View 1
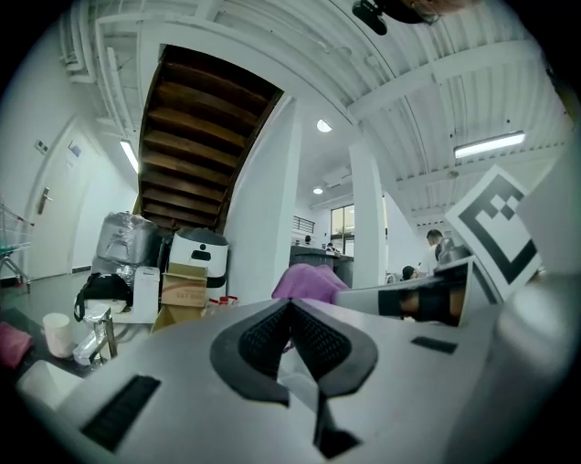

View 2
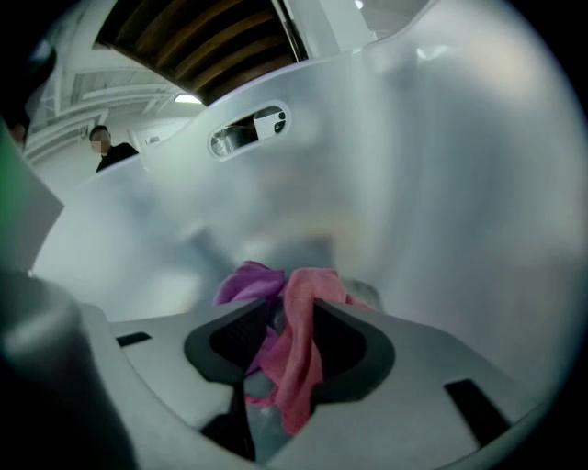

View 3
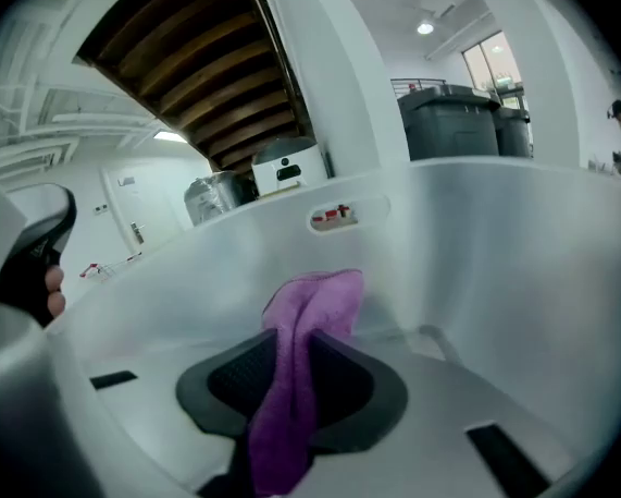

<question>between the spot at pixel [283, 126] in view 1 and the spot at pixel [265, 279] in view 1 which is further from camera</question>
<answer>The spot at pixel [283, 126] in view 1 is farther.</answer>
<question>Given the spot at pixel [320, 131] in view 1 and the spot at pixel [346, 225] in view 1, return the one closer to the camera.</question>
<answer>The spot at pixel [320, 131] in view 1 is closer to the camera.</answer>
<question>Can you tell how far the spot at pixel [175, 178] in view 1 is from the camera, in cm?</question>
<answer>142 centimetres or so.</answer>
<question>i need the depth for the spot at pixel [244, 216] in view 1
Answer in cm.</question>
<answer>Maybe 133 centimetres.</answer>
